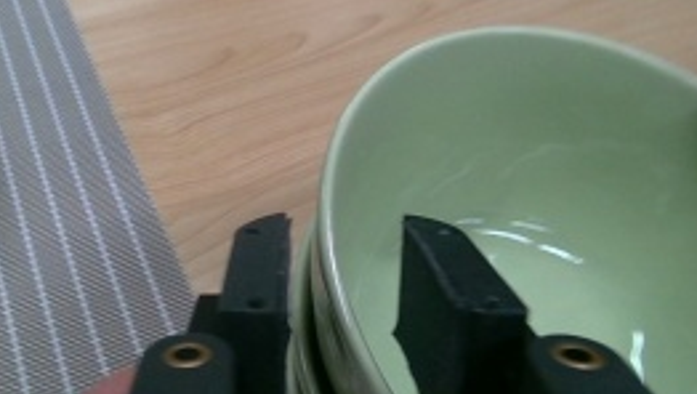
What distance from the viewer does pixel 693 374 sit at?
152mm

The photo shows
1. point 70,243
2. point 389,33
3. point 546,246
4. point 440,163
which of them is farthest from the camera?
point 389,33

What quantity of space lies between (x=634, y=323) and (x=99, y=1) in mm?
299

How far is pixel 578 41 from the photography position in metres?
0.128

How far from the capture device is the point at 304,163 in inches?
10.30

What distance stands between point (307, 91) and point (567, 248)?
0.527 feet

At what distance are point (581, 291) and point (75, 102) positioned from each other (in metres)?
0.227

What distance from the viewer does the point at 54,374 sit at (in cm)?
18.3

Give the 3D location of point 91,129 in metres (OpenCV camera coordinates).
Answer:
(-0.116, -0.031, 0.254)

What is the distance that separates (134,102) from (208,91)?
0.036 metres

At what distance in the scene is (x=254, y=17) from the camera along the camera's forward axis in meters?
0.325

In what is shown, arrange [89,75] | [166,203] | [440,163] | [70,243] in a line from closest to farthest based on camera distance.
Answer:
[440,163], [70,243], [166,203], [89,75]

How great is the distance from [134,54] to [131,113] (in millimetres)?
43

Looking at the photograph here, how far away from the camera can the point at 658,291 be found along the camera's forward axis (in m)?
0.165

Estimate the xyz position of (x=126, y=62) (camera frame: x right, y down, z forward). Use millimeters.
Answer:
(-112, -68, 286)

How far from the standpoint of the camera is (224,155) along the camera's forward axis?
257mm

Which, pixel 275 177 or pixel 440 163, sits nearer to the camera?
pixel 440 163

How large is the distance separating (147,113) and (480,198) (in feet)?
0.553

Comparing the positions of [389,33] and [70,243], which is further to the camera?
[389,33]

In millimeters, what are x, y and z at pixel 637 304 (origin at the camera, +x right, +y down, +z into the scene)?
(81, 31, 170)

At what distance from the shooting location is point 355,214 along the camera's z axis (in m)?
0.126

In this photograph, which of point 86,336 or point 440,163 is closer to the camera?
point 440,163

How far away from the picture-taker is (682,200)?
0.149 meters
